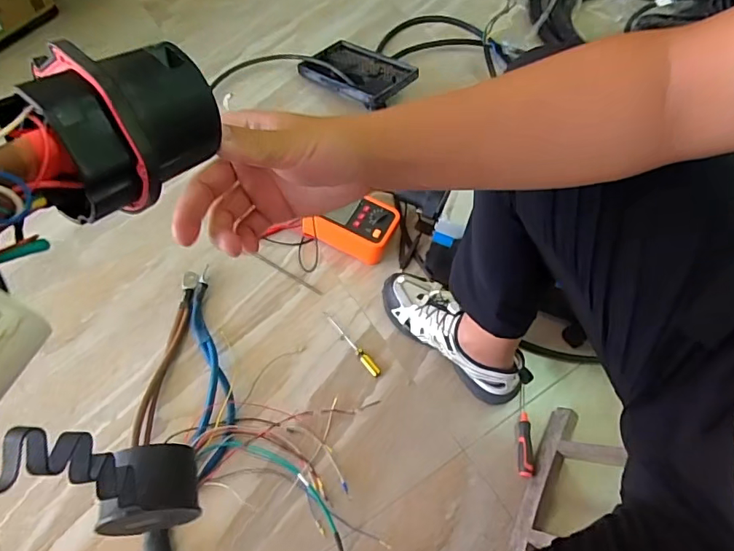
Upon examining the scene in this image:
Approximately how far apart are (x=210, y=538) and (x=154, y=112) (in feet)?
2.156

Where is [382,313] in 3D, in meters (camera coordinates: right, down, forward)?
(0.028, 0.069, 0.888)

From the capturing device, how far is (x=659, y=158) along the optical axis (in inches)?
13.86

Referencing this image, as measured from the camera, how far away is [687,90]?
31.4 centimetres

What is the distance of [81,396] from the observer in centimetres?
74.8

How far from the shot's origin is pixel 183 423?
29.66 inches

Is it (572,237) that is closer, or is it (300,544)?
(572,237)

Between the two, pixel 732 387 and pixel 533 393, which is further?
pixel 533 393

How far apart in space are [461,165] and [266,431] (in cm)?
54.6

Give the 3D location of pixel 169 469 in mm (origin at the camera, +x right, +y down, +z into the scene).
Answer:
(-149, 146, 372)

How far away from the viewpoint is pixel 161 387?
30.09 inches

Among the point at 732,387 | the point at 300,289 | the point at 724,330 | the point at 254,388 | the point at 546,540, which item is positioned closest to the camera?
the point at 732,387

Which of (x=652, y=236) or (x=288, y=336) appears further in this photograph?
(x=288, y=336)

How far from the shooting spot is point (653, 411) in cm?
41.8

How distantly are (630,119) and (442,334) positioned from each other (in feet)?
1.610

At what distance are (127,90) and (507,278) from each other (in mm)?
516

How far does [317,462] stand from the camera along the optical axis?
2.424 feet

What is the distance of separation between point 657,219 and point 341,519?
0.556 m

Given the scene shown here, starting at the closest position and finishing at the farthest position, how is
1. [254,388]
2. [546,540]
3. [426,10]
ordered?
[546,540] → [254,388] → [426,10]

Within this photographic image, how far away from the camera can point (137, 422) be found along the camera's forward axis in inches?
28.10

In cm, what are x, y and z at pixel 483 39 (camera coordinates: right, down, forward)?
(31.4, -63.3, 132.8)

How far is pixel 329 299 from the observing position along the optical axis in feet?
2.940
